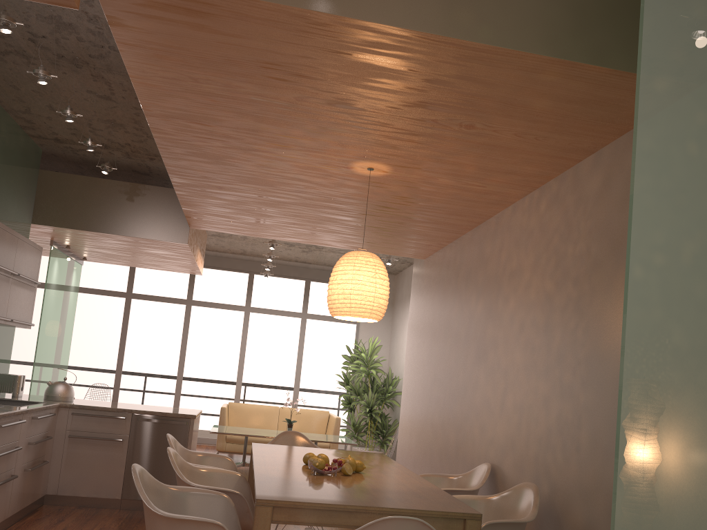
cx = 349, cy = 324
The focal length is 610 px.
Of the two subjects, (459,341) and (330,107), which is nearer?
(330,107)

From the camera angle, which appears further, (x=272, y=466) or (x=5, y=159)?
(x=5, y=159)

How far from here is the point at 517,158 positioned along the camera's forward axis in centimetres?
370

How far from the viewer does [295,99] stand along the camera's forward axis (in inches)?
126

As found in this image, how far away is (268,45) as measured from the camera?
2.71m

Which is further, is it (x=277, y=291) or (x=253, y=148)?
(x=277, y=291)

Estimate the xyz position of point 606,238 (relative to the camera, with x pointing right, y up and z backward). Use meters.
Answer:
(1.39, 0.46, -3.29)

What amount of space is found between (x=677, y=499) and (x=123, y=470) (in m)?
5.07

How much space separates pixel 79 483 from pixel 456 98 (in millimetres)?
4576

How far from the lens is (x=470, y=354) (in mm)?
5104

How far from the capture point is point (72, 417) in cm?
547

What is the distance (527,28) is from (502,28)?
112 millimetres

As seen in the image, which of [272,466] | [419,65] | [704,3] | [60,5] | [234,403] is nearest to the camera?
[704,3]

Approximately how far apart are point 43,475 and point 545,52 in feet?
16.5

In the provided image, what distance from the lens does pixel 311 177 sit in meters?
4.42

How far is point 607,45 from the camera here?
262 centimetres

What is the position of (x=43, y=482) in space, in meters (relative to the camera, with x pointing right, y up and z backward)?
(-2.64, -1.37, -5.27)

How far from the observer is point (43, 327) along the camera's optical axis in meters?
7.02

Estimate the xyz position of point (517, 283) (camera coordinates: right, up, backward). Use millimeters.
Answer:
(1201, 287, -4344)

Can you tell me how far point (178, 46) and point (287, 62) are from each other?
1.64ft

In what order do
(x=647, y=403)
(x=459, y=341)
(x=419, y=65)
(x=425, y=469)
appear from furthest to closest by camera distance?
(x=425, y=469), (x=459, y=341), (x=419, y=65), (x=647, y=403)

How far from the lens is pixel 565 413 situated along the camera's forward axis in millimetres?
3505

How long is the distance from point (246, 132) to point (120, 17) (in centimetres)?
118
